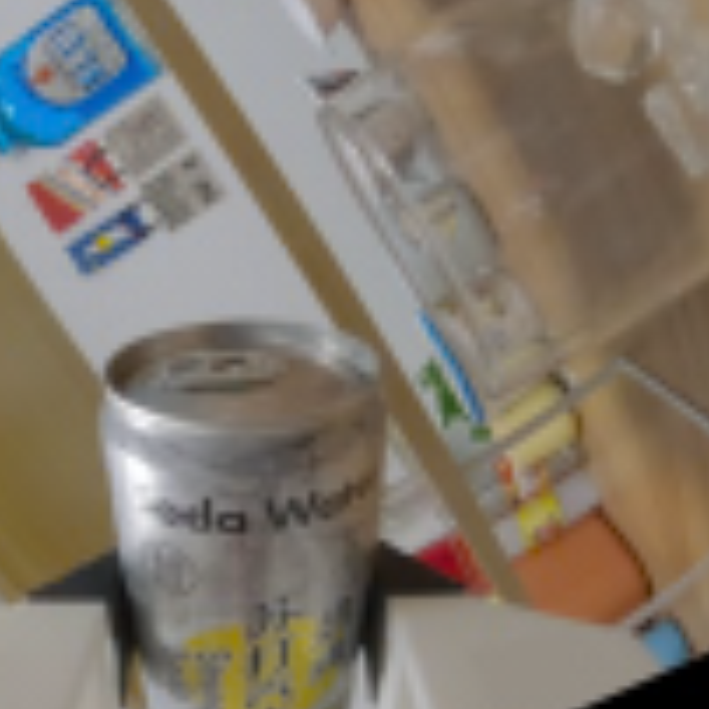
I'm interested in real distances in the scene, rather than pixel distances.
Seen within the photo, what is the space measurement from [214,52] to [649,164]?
1984 millimetres

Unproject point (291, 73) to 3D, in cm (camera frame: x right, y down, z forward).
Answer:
(-18.2, -89.9, 182.4)

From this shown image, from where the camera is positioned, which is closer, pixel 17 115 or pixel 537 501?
pixel 17 115

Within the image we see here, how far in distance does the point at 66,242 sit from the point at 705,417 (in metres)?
2.018

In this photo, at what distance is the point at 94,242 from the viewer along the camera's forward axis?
6.300 ft

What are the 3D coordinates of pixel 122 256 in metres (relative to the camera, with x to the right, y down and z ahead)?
(-0.780, -0.323, 1.954)

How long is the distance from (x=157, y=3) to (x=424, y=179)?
11.3 centimetres

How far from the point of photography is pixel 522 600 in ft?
0.769

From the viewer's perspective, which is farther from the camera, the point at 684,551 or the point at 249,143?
the point at 684,551

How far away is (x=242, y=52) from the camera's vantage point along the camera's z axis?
5.819ft

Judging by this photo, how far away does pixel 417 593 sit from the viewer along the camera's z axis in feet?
0.362

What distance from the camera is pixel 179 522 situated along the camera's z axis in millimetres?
90

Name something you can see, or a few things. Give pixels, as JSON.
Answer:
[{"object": "soda water can", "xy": [242, 529]}]

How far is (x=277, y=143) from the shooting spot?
1.897 meters

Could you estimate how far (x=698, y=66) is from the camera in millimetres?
74

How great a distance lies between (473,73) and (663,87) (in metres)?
0.029

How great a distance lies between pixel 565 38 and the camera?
7.7 cm

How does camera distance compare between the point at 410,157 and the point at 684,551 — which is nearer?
the point at 410,157
